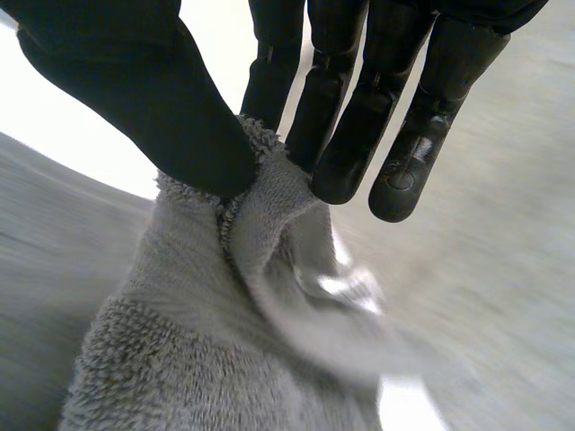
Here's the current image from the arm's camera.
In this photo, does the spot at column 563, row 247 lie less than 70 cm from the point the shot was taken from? Yes.
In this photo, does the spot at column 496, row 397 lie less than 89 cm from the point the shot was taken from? Yes.
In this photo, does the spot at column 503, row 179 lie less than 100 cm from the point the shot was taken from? Yes.
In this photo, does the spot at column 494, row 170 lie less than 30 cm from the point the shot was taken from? No.
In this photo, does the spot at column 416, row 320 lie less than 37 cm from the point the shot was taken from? No.
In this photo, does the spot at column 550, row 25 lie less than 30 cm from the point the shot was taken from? No.
